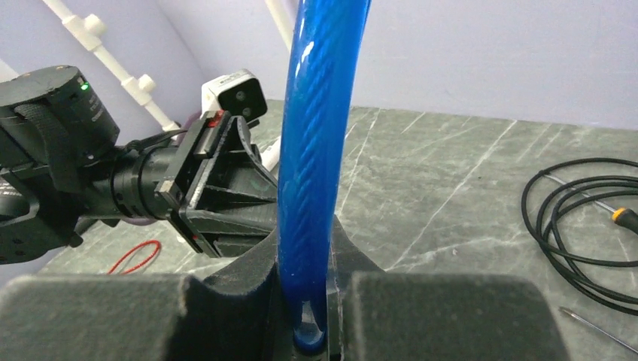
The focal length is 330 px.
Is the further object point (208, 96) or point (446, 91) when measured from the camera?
point (446, 91)

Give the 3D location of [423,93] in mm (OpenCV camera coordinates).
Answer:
(175, -152, 579)

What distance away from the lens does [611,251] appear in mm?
351

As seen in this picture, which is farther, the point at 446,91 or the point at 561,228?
the point at 446,91

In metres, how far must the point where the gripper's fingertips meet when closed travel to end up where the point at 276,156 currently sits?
0.50

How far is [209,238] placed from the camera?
0.733ft

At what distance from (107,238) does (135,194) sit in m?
0.57

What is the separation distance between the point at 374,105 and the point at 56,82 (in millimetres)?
541

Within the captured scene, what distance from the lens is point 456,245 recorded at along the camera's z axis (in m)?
0.42

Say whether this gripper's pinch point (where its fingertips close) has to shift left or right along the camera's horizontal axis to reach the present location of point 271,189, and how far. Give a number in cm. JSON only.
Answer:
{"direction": "left", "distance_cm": 3.2}

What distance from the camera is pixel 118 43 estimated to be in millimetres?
753

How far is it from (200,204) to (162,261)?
0.45 meters

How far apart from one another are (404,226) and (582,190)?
0.720ft

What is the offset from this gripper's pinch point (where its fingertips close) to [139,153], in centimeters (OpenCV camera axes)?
(-13.9, -3.8, 10.4)

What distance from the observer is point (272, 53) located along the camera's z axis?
2.344 ft

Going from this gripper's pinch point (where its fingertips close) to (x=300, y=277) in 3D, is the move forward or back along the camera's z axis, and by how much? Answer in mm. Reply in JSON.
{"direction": "back", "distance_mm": 74}

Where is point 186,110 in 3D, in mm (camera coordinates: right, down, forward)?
(-390, -195, 921)

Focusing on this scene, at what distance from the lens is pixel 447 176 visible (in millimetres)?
492

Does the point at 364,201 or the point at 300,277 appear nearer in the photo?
the point at 300,277

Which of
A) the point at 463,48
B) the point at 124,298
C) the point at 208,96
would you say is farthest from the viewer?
the point at 463,48

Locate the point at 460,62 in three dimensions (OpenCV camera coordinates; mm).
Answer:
(210, -180, 502)

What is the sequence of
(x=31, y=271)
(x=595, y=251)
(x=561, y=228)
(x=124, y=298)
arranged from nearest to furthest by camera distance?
(x=124, y=298)
(x=595, y=251)
(x=561, y=228)
(x=31, y=271)

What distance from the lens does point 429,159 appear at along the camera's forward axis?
52.5 centimetres

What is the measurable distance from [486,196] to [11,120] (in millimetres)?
487

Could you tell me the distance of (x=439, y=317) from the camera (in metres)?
0.03

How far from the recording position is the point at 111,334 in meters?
0.03

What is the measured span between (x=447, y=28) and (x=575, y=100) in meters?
0.20
